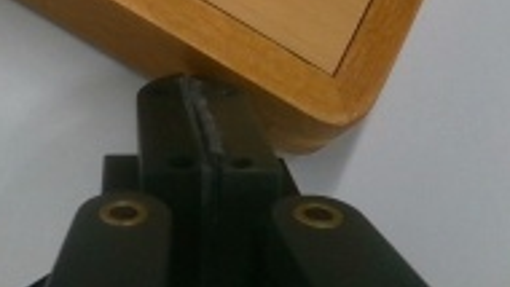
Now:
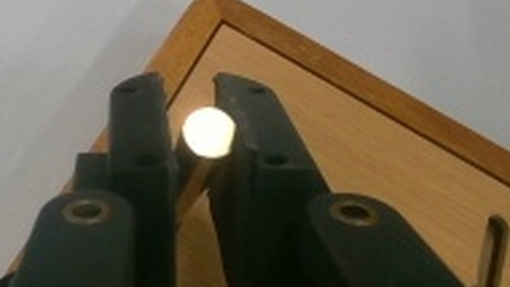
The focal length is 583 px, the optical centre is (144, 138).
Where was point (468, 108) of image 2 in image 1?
out of view
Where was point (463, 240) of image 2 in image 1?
out of view
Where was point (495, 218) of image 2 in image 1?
out of view
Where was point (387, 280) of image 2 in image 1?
on the gripper
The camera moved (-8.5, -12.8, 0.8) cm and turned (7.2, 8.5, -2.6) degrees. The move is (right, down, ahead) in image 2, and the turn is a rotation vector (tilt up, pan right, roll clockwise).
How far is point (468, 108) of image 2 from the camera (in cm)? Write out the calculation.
In image 1: out of view, so can't triangulate
Depth by eye ≈ 18.2 cm
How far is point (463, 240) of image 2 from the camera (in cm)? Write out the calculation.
In image 1: out of view, so can't triangulate
Depth by eye ≈ 11.9 cm
